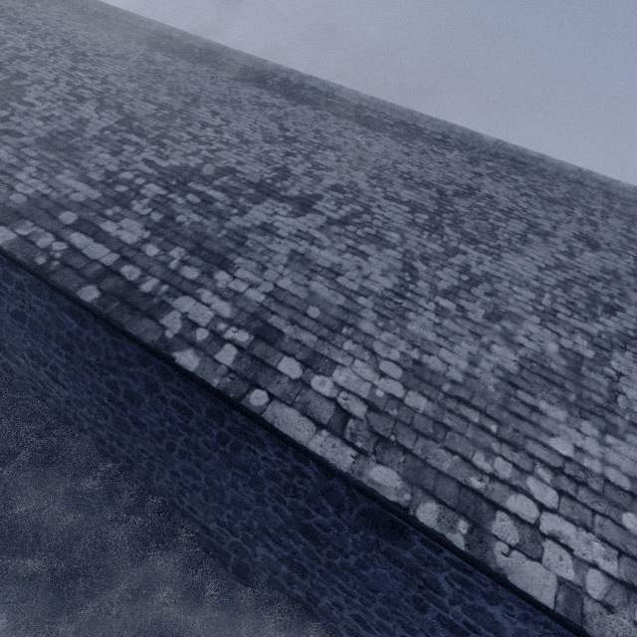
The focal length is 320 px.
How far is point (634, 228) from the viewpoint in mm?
6945

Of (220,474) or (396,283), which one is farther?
(396,283)

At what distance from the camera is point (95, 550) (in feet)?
14.0

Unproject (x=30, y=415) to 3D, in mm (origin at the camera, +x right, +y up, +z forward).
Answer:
(-5216, -1757, 5766)

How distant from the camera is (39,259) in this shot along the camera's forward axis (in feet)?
17.2

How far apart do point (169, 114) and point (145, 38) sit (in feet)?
17.9

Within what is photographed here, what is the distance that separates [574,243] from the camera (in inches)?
255

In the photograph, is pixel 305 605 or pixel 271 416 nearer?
pixel 271 416

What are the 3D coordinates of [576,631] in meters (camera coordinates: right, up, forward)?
(2.67, -3.24, 3.29)

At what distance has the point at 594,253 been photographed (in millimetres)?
6352

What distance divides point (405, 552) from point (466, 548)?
0.80 metres

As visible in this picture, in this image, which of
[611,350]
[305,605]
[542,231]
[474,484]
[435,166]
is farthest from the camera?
[435,166]

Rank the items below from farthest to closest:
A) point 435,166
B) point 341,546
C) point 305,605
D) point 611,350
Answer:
point 435,166, point 611,350, point 305,605, point 341,546

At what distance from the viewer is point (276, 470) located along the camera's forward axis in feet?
14.5

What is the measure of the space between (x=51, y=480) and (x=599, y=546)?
7.38 metres

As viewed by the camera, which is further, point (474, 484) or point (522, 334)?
point (522, 334)

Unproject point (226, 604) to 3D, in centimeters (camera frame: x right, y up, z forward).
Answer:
(-129, -402, 447)

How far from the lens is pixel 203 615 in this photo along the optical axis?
418 centimetres

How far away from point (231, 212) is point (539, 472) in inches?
253

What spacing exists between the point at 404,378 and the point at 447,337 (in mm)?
1047

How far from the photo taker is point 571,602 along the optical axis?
3.35 m

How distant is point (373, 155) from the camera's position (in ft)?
25.8

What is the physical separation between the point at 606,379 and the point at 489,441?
7.47 feet
